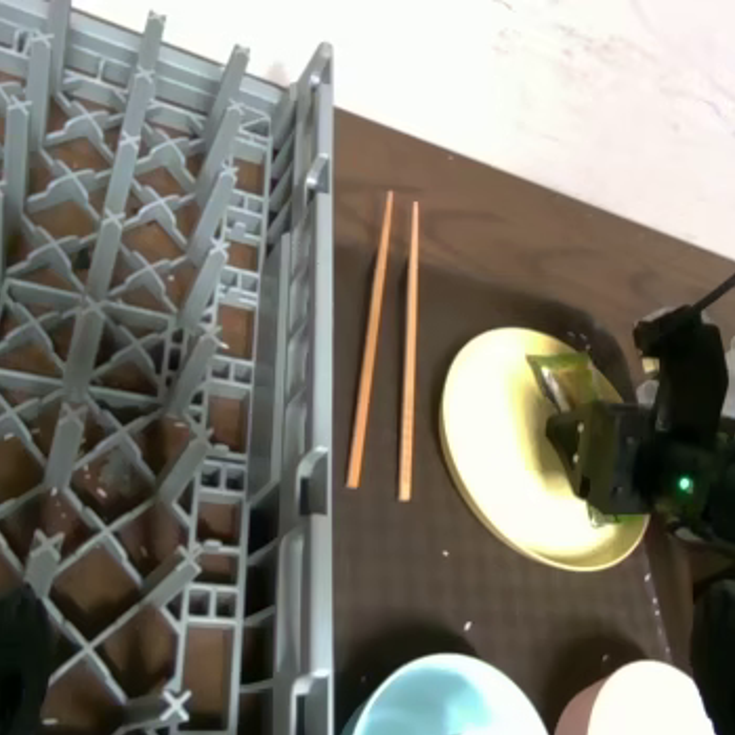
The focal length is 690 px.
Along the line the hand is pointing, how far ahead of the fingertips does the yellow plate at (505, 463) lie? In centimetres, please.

33.4 cm

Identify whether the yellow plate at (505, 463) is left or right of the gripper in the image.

Right

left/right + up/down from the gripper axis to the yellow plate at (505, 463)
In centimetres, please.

Right 10.0 cm / down 19.2 cm

